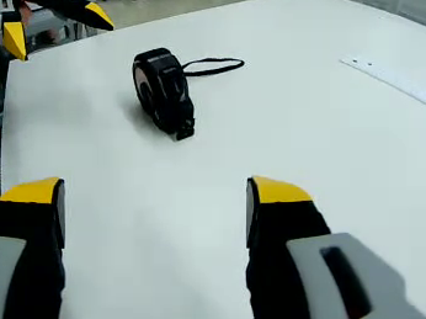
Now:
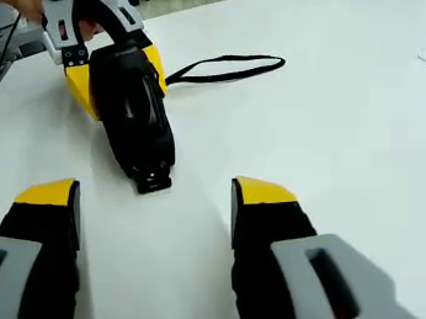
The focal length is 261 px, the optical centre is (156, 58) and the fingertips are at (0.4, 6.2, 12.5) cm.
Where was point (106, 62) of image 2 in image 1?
[154, 61]
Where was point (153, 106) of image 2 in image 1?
[184, 88]
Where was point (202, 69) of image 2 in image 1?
[193, 67]
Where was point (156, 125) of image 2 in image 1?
[186, 99]
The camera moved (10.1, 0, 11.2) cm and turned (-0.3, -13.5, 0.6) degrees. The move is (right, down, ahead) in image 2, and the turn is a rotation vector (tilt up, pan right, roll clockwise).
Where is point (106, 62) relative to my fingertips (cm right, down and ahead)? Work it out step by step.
In image 1: (154, 61)
Lens distortion: small
Corrected for the turn = (154, 61) rotated by (0.3, 13.5, -0.6) degrees = (217, 59)
Parallax in x = 217 - 106 = 111 px
Pixels from centre = 217 - 156 = 61 px
Depth = (focal length · move right - pixels from centre · move ahead) / parallax = (261 · 10.1 - 61 · 11.2) / 111 = (2636.1 - 683.2) / 111 = 1952.9 / 111 = 17.6 cm
Right of the camera = (x - centre x) · depth / focal length = (106 - 156) · 17.6 / 261 = -3.4 cm
Down from the camera = (y - centre y) · depth / focal length = (62 - 58) · 17.6 / 261 = 0.3 cm
Offset = (right, down, depth) - fingertips = (-3.4, 0.3, 17.6) - (0.4, 6.2, 12.5) = (-3.8, -5.9, 5.1) cm
Is that point where the fingertips would close? no
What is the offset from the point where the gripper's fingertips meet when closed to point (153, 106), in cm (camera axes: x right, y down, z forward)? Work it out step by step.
In image 1: (184, 88)
Lens distortion: small
Corrected for the turn = (184, 88) rotated by (0.3, 13.5, -0.6) degrees = (249, 88)
Parallax in x = 249 - 153 = 96 px
Pixels from centre = 249 - 156 = 93 px
Depth = (focal length · move right - pixels from centre · move ahead) / parallax = (261 · 10.1 - 93 · 11.2) / 96 = (2636.1 - 1041.6) / 96 = 1594.5 / 96 = 16.6 cm
Right of the camera = (x - centre x) · depth / focal length = (153 - 156) · 16.6 / 261 = -0.2 cm
Down from the camera = (y - centre y) · depth / focal length = (106 - 58) · 16.6 / 261 = 3.1 cm
Offset = (right, down, depth) - fingertips = (-0.2, 3.1, 16.6) - (0.4, 6.2, 12.5) = (-0.6, -3.1, 4.1) cm
Is that point where the fingertips would close? no
